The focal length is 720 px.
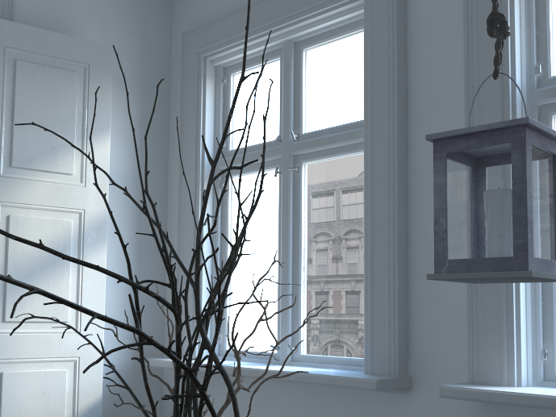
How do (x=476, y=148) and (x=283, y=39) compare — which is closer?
(x=476, y=148)

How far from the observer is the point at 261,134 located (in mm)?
3685

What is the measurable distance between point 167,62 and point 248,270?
53.5 inches

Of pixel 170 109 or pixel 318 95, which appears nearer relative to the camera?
pixel 318 95

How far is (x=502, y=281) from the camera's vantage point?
5.27ft

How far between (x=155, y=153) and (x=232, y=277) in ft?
2.84

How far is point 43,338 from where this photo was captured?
3298 mm

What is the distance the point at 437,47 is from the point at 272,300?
4.60 ft

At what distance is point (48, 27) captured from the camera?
3.63 metres

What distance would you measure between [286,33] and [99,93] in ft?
3.21

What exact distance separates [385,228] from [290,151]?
753 mm

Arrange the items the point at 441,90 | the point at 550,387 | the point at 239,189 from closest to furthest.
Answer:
1. the point at 239,189
2. the point at 550,387
3. the point at 441,90

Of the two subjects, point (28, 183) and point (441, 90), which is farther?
point (28, 183)

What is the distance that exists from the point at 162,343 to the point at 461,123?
206cm

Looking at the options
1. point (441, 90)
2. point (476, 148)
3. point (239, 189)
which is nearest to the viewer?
point (239, 189)

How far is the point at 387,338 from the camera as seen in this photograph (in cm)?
282

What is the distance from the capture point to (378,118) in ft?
9.81

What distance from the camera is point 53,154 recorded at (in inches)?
135

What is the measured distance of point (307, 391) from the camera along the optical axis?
10.4 ft

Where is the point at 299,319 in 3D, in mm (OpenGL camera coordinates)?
(102, -517, -3326)

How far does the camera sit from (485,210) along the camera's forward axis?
4.91ft

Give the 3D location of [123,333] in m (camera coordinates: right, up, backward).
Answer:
(-0.82, -0.66, -3.75)

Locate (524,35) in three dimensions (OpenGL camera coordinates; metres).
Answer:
(0.89, 0.62, -2.66)
